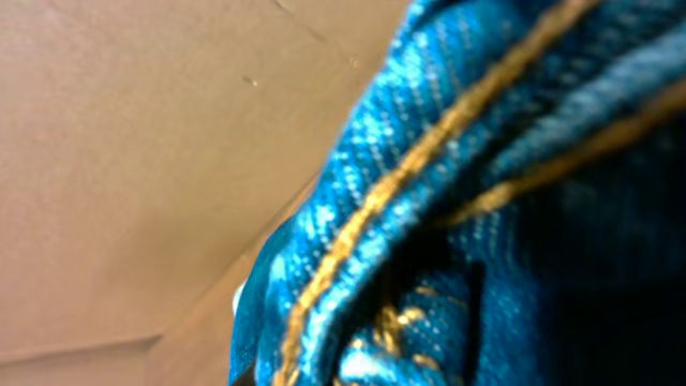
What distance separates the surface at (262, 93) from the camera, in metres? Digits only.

0.487

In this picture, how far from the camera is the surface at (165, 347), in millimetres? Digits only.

861

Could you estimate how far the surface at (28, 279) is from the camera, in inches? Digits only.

22.0

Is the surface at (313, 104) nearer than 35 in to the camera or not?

Yes.

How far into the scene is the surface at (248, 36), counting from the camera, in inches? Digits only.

16.5

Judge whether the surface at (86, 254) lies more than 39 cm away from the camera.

Yes.

